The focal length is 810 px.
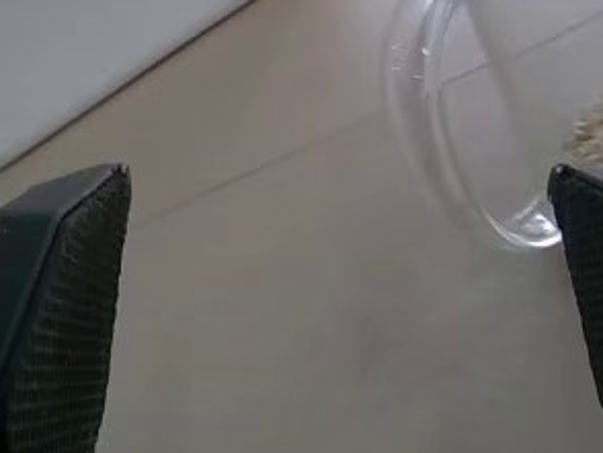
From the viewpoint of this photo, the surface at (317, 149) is 25.7cm away.
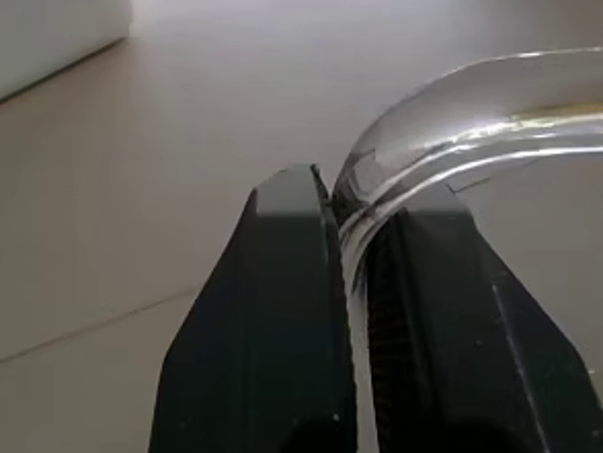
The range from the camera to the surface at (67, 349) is 19.3cm.
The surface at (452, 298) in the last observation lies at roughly 7.2cm from the camera.
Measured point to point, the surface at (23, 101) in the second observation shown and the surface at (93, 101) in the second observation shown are 3.4cm apart.
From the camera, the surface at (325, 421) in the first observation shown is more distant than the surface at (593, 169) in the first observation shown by 7.4cm.
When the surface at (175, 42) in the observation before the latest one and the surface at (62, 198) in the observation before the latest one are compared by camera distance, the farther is the surface at (175, 42) in the observation before the latest one.
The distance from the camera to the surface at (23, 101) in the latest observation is 31.6cm.
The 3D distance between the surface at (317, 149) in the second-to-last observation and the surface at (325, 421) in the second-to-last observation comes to 10.6cm.
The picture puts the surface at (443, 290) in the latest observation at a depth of 7.2cm.
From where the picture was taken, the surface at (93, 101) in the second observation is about 30.4cm away.
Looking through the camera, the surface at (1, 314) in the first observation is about 6.5cm away.
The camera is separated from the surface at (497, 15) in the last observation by 28.6cm.
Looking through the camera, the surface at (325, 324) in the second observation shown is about 7.0cm away.
